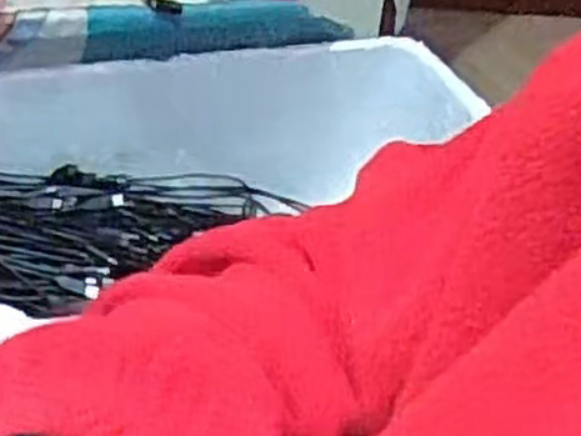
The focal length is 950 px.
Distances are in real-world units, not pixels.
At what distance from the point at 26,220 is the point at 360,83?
15.28 inches

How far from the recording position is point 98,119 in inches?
34.66

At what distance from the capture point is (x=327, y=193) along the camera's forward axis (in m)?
0.979

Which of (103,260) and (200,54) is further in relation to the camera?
(200,54)

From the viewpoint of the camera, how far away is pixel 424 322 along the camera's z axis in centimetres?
30.2

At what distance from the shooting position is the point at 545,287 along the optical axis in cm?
25.6

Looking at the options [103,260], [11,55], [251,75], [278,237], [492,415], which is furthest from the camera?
[251,75]

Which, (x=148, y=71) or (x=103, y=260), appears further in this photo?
(x=148, y=71)

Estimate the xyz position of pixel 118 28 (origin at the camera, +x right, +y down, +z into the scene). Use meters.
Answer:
(-0.148, -0.165, 0.810)

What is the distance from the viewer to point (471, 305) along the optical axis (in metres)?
0.279

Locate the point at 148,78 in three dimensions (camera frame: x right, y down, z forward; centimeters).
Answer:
(-13.0, -12.9, 86.6)

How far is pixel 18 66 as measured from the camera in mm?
807

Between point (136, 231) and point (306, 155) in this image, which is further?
point (306, 155)

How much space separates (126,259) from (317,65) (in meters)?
0.337

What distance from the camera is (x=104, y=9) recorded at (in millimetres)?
795

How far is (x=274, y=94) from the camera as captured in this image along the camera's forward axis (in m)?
0.921

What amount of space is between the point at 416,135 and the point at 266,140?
146mm

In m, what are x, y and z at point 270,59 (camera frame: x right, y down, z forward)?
(-0.019, -0.148, 0.892)

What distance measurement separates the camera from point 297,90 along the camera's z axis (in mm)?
921

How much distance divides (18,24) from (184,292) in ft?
1.607

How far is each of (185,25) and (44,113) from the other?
155mm

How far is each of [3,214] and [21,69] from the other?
20.4cm

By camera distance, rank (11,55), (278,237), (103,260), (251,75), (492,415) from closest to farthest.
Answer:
1. (492,415)
2. (278,237)
3. (103,260)
4. (11,55)
5. (251,75)
